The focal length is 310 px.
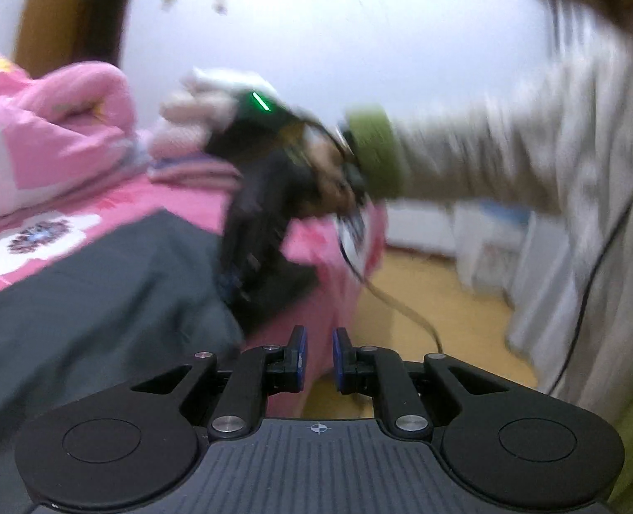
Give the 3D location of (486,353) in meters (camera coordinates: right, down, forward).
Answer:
(0.598, 0.338, 0.938)

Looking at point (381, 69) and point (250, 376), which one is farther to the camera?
point (381, 69)

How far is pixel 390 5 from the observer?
1103 mm

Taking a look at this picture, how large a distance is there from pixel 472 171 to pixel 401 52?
128.6 cm

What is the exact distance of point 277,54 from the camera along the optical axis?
1.349 meters

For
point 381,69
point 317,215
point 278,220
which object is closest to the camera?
point 278,220

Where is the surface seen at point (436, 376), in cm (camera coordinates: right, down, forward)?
(3.6, 3.5, 8.2)

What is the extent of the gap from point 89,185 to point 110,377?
1.874 ft

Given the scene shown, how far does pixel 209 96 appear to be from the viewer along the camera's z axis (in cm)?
54.1

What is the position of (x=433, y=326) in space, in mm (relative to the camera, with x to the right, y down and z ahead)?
(434, 258, 1071)

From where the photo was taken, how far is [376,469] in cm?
4.4

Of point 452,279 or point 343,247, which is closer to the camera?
point 343,247

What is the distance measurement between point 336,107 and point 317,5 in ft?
1.926

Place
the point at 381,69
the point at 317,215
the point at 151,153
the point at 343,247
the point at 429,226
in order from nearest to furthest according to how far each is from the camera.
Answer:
the point at 317,215 < the point at 343,247 < the point at 151,153 < the point at 381,69 < the point at 429,226

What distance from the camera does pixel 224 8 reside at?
1276 mm

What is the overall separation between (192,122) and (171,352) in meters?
0.535

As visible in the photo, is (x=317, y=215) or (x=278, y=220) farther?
(x=317, y=215)

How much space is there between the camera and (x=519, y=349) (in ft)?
3.051

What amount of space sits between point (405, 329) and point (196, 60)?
177.9 cm

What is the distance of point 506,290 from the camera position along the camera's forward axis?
1251mm

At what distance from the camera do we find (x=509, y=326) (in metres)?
1.027

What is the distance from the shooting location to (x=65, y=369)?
146 millimetres

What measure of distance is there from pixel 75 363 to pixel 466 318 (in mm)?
1248
